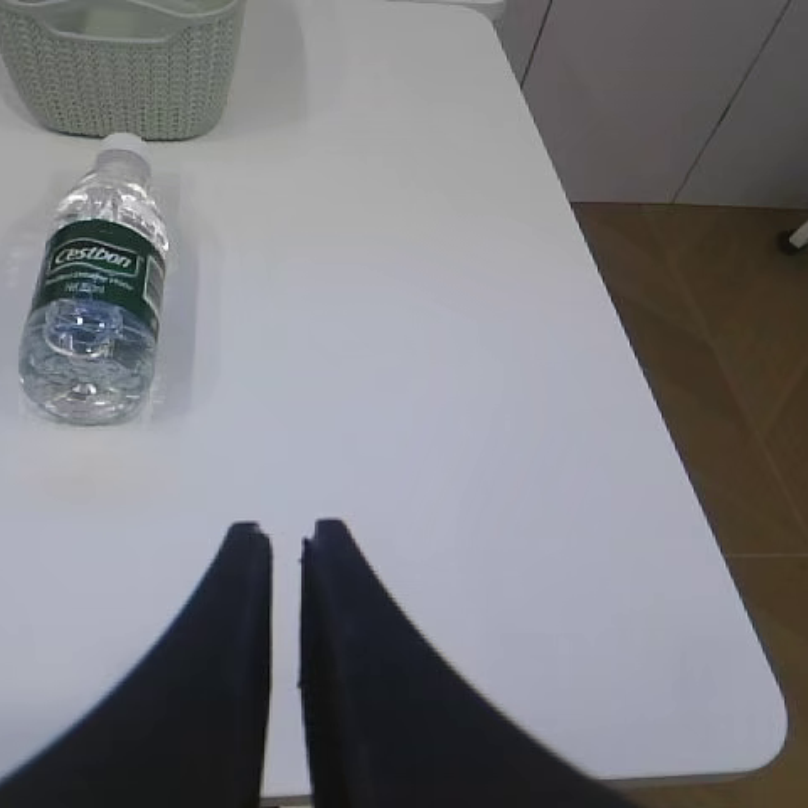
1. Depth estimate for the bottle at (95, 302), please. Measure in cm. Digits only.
36.8
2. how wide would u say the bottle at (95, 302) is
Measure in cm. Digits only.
5.8
